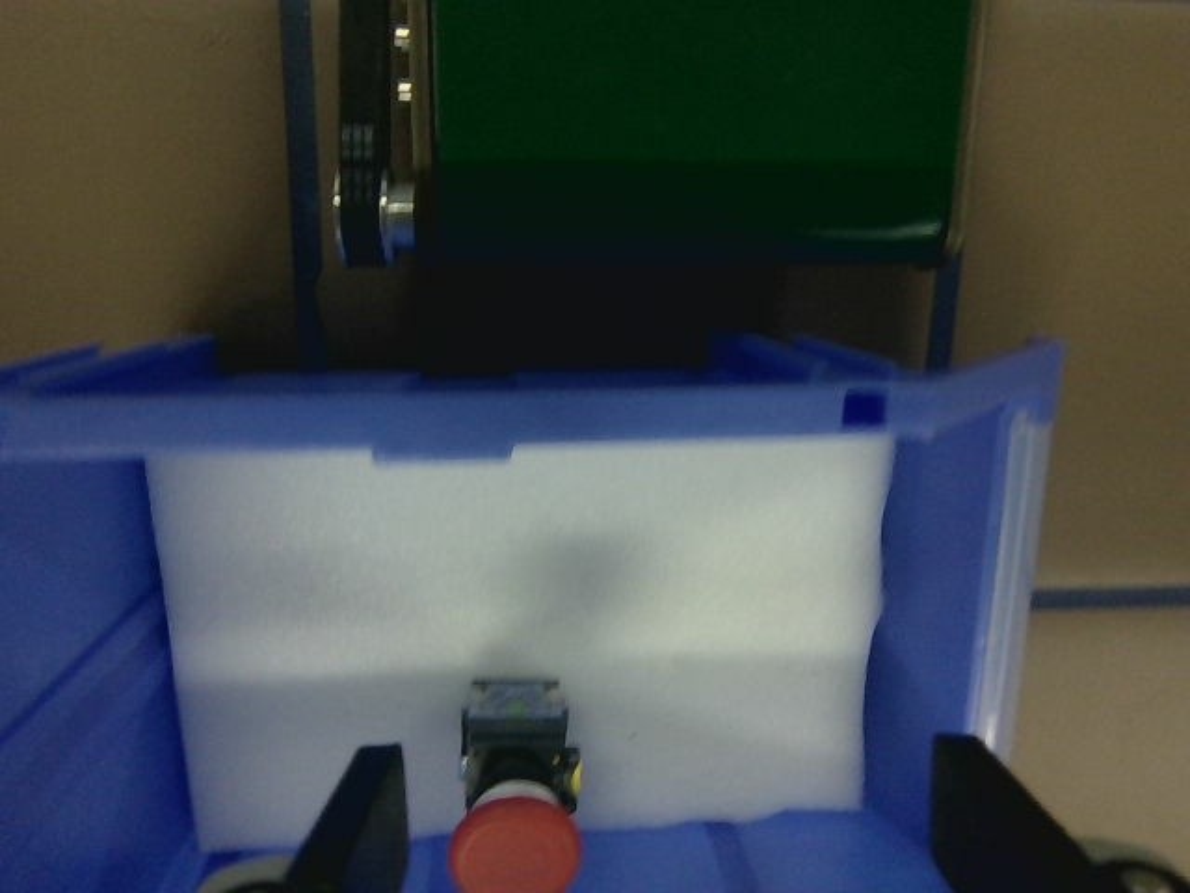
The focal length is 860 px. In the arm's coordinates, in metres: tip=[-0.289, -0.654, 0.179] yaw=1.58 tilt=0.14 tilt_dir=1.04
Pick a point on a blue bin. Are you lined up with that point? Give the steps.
Blue bin: at (93, 776)
Where the gripper would land: (581, 530)
Gap right in the picture ≈ -0.152 m
Gap up in the picture ≈ -0.054 m
Picture right, in the arm's axes = (cos(yaw), sin(yaw)) = (cos(1.58), sin(1.58)) = (-0.009, 1.000)
Picture up, in the arm's axes = (-sin(yaw), cos(yaw)) = (-1.000, -0.009)
Move = gap right × picture right + gap up × picture up = -0.152 × (-0.009, 1.000) + (-0.054) × (-1.000, -0.009) = (0.055, -0.152) m
Target = tip + move = (-0.289, -0.654) + (0.055, -0.152) = (-0.234, -0.806) m
Length of the move = √(0.055² + (-0.152)²) = 0.162 m
Lined up (within 0.02 m)? 0.162 ≥ 0.02, so no
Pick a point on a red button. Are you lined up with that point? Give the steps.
Red button: at (517, 845)
Where the gripper would land: (581, 530)
Gap right in the picture ≈ -0.028 m
Gap up in the picture ≈ -0.077 m
Picture right, in the arm's axes = (cos(yaw), sin(yaw)) = (cos(1.58), sin(1.58)) = (-0.009, 1.000)
Picture up, in the arm's axes = (-sin(yaw), cos(yaw)) = (-1.000, -0.009)
Move = gap right × picture right + gap up × picture up = -0.028 × (-0.009, 1.000) + (-0.077) × (-1.000, -0.009) = (0.077, -0.027) m
Target = tip + move = (-0.289, -0.654) + (0.077, -0.027) = (-0.212, -0.681) m
Length of the move = √(0.077² + (-0.027)²) = 0.082 m
Lined up (within 0.02 m)? 0.082 ≥ 0.02, so no
